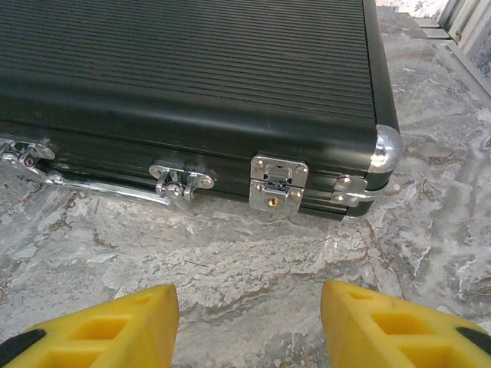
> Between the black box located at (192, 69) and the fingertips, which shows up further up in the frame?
the black box located at (192, 69)
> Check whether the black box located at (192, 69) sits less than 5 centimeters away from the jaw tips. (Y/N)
N
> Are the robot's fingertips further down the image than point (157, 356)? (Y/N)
N
